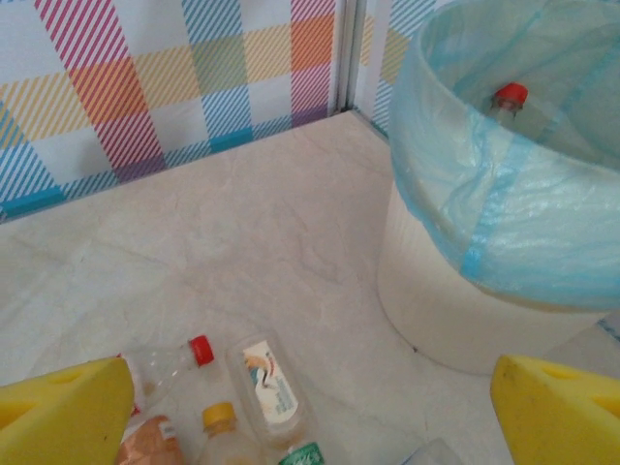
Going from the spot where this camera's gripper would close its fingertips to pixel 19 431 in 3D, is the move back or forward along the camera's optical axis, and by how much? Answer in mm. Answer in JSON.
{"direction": "back", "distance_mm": 33}

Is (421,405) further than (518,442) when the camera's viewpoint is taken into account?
Yes

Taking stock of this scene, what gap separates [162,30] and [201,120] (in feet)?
0.53

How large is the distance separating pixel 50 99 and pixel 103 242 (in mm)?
213

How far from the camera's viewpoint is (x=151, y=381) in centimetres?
40.6

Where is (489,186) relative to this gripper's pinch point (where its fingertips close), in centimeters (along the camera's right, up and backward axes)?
(10.5, 6.3, -12.7)

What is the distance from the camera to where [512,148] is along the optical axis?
0.20 meters

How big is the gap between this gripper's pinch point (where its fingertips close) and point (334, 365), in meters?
0.35

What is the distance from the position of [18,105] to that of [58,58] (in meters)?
0.09

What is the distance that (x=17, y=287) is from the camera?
48.2 cm

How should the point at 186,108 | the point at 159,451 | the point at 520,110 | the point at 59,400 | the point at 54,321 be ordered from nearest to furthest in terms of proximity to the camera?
the point at 59,400 < the point at 159,451 < the point at 520,110 < the point at 54,321 < the point at 186,108

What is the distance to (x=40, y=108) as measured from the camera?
52.9cm

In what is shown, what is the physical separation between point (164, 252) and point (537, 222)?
448 millimetres

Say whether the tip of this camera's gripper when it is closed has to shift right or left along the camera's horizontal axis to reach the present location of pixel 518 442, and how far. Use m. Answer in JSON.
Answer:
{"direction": "right", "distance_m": 0.046}

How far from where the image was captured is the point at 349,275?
0.50 m

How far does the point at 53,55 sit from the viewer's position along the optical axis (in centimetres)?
49.4

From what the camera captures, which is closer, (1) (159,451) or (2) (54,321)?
(1) (159,451)

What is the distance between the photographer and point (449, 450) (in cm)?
32.8

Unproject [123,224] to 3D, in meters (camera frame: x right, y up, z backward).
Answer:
(-0.265, 0.014, -0.552)

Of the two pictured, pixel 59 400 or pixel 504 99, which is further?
pixel 504 99

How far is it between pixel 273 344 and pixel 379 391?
0.422ft

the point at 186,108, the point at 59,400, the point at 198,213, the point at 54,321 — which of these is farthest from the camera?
the point at 186,108

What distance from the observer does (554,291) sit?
0.24 m

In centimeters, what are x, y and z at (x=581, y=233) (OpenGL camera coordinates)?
(15.3, 0.0, -20.9)

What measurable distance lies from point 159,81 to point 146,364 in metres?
0.42

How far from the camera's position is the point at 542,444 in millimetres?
75

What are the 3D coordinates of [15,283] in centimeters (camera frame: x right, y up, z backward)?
(-37.2, -6.4, -48.5)
